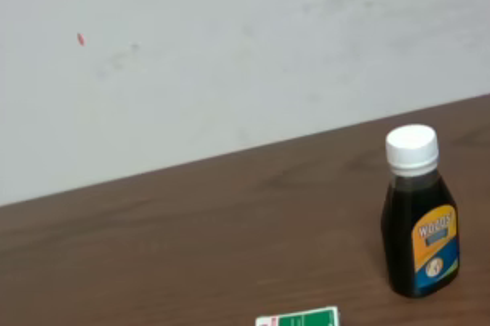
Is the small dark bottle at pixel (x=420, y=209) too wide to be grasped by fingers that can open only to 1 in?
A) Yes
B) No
A
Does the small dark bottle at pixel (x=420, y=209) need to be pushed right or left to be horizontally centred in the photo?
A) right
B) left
B
